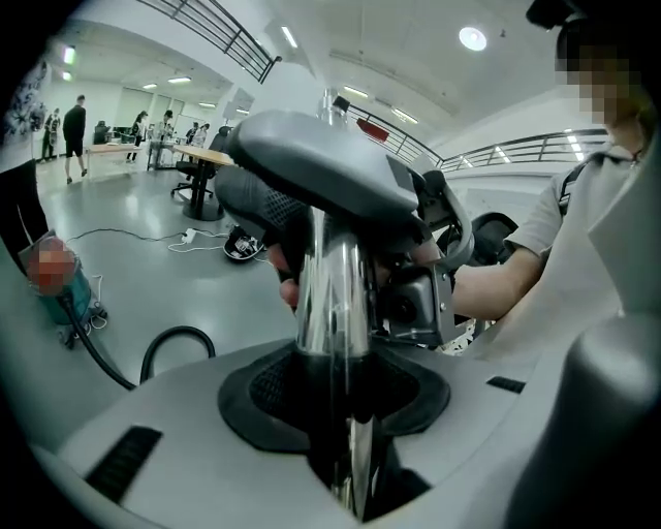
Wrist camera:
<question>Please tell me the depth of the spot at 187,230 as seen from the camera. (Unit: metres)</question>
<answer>~1.239 m</answer>
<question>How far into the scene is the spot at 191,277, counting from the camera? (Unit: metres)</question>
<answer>~0.955 m</answer>
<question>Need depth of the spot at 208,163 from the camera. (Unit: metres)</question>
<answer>~1.244 m</answer>
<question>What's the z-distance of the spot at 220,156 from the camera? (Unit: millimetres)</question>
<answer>~1392 mm</answer>
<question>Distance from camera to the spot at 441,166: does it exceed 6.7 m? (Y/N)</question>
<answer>N</answer>
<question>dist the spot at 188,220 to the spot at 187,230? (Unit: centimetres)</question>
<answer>~28.7 cm</answer>
